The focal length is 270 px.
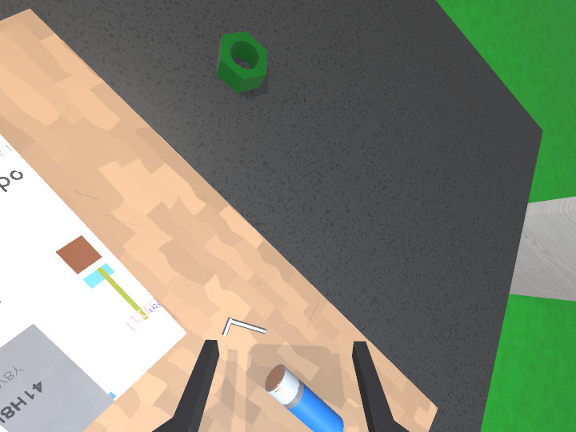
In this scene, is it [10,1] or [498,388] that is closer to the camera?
[10,1]

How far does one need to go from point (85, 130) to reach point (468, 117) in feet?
1.45

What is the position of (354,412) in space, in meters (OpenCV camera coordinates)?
(0.059, 0.174, 0.237)

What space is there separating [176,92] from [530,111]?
2557 mm

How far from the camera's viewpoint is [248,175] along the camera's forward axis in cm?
22.9

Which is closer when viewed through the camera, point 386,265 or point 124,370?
point 124,370

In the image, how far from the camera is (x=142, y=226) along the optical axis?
0.19 metres

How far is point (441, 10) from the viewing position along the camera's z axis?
382mm

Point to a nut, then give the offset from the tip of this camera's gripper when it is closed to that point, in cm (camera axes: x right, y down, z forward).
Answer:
(246,53), offset (-3.5, -20.9, 9.7)

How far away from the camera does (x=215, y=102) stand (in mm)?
226

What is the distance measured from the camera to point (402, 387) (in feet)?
0.86

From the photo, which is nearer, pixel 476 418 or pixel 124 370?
pixel 124 370

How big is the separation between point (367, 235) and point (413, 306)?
94 millimetres

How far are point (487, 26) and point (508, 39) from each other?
9.47 inches

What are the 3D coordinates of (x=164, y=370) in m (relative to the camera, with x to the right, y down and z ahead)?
(-0.084, 0.106, 0.183)

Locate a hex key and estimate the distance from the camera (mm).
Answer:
(242, 325), 204 mm

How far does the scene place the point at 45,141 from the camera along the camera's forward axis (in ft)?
0.57

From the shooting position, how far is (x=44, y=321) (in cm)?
16.1

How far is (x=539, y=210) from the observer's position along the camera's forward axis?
93.5 centimetres

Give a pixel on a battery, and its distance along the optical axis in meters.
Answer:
(302, 401), 0.198 meters
